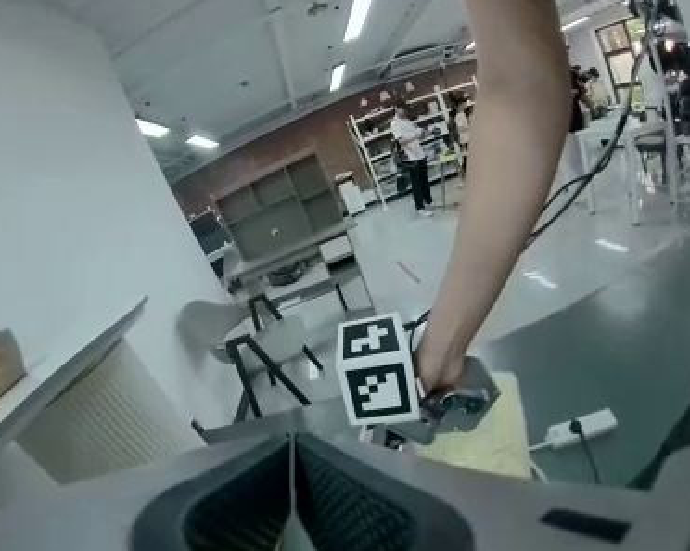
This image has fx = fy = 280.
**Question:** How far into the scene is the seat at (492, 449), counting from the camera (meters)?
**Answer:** I'd say 0.34 metres.

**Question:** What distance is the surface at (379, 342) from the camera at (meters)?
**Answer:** 0.25 metres or so.

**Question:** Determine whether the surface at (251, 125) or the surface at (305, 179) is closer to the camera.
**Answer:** That's the surface at (305, 179).

